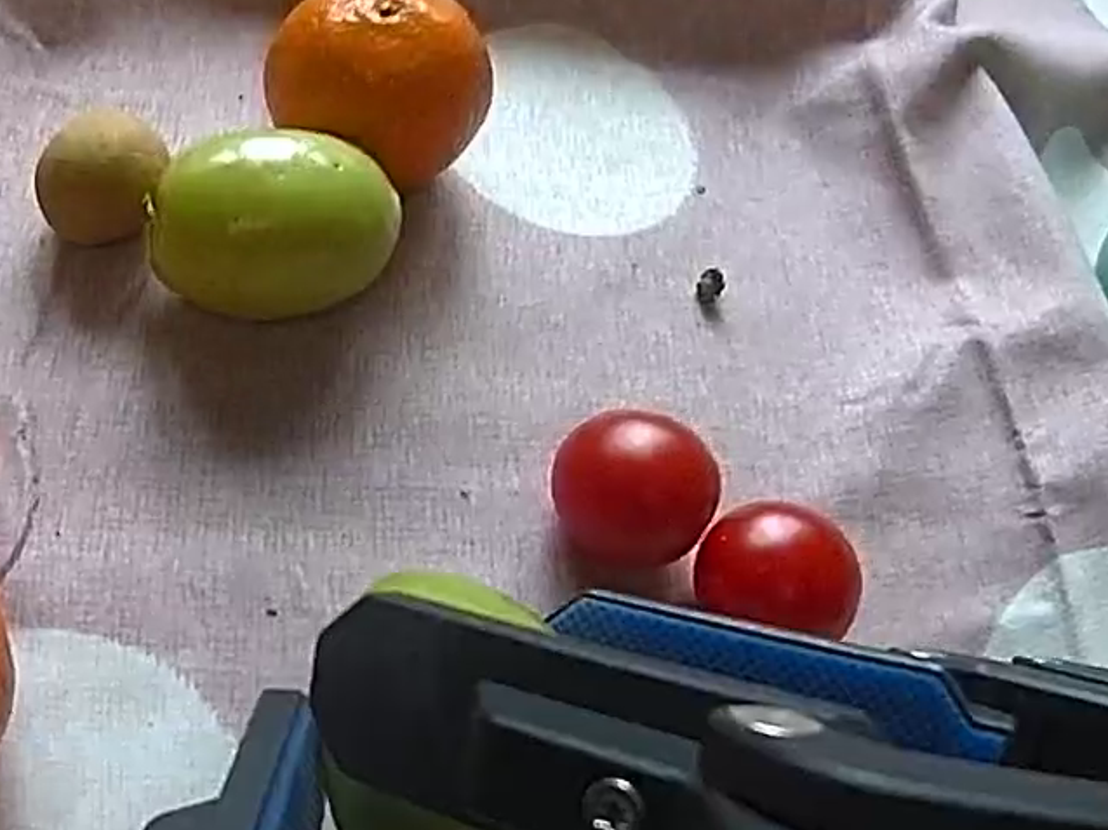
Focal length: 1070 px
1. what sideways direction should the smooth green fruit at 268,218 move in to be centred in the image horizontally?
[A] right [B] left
[A] right
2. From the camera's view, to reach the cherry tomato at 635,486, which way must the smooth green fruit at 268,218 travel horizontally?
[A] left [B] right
[B] right
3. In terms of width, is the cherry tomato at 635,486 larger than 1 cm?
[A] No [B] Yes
[B] Yes
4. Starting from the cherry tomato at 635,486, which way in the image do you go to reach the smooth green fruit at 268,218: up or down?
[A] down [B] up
[B] up
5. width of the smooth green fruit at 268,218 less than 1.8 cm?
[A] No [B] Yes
[A] No
